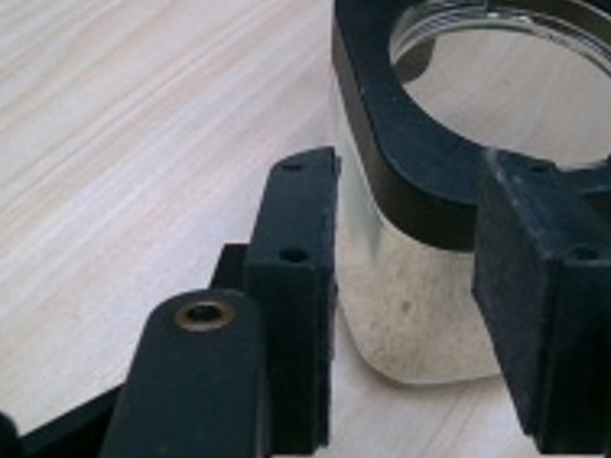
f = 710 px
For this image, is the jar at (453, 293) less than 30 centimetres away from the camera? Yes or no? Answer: Yes
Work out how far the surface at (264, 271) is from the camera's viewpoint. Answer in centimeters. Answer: 8.0
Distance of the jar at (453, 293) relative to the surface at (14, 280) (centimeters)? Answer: 12.9
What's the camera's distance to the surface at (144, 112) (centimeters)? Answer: 24.9
